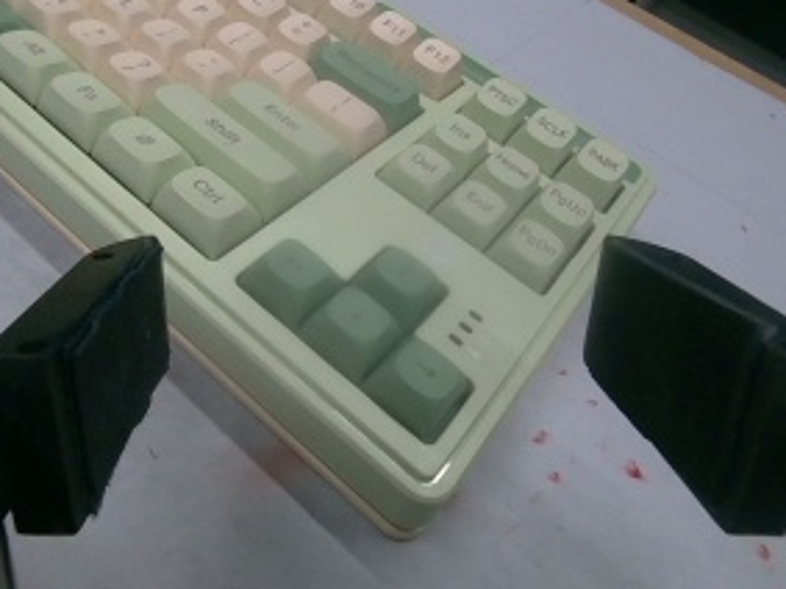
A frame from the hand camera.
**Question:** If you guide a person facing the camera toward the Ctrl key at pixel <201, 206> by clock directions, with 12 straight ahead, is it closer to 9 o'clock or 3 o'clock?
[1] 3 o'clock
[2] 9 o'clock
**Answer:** 1

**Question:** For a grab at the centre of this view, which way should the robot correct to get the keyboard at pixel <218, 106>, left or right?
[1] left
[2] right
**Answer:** 1

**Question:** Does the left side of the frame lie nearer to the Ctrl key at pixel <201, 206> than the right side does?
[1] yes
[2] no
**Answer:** 1

